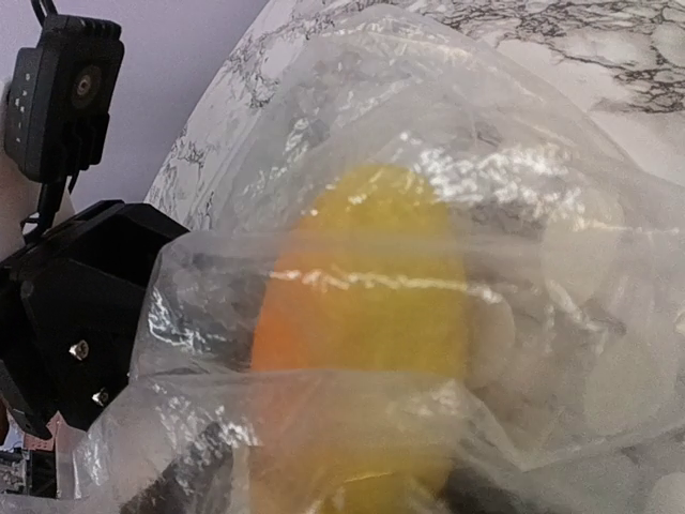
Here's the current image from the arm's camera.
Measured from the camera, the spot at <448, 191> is 12.7 centimetres away.
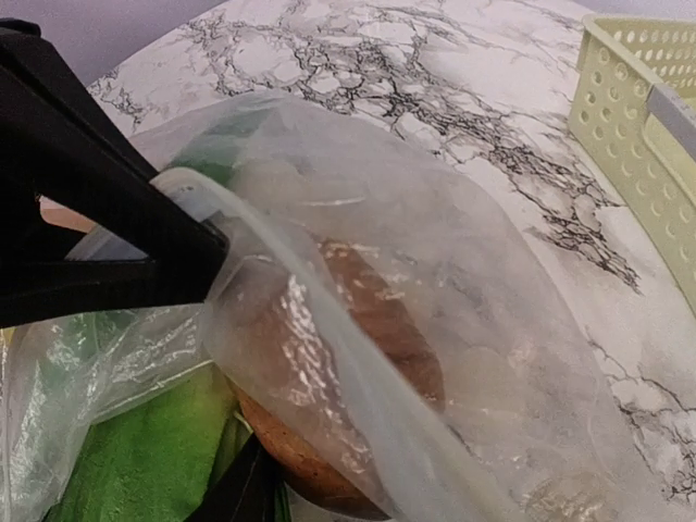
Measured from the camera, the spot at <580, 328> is 15.4 centimetres away.
